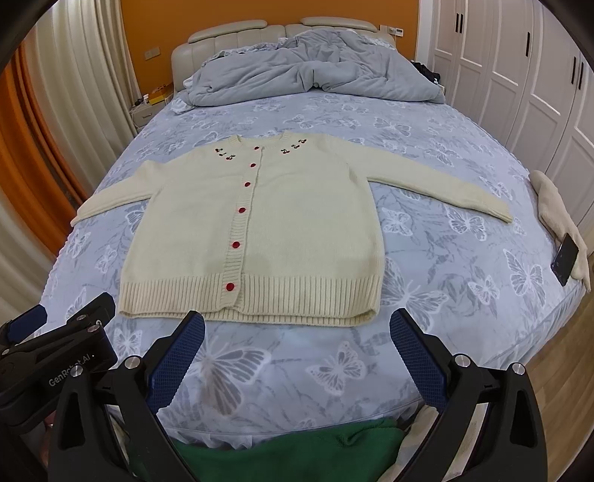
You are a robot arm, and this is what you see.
larger camera distance the surface at (x=148, y=215) or the surface at (x=150, y=98) = The surface at (x=150, y=98).
the surface at (x=108, y=226) ↔ the surface at (x=251, y=296) distance = 45.6 cm.
the surface at (x=334, y=226) observed depth = 41.1 cm.
Euclidean distance the surface at (x=414, y=395) to the surface at (x=148, y=215) = 61.2 cm.
the surface at (x=276, y=345)–the surface at (x=150, y=98) distance = 208.6 cm.
camera depth of the surface at (x=414, y=395) = 23.2 cm.
